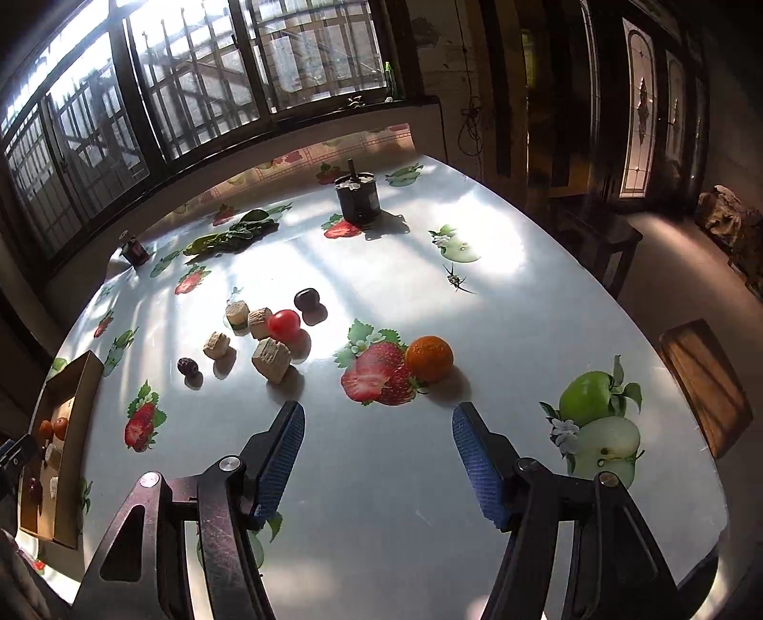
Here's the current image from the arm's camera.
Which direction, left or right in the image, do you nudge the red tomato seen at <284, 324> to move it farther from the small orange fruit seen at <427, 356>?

Left.

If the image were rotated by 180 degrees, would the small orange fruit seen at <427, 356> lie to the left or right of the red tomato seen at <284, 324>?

Left.

